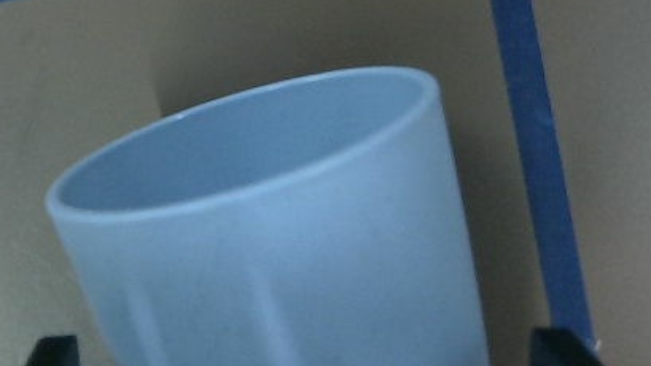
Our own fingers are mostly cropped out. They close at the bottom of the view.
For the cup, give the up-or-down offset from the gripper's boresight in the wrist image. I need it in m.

0.036 up

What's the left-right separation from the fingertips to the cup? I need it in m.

0.008 to the left

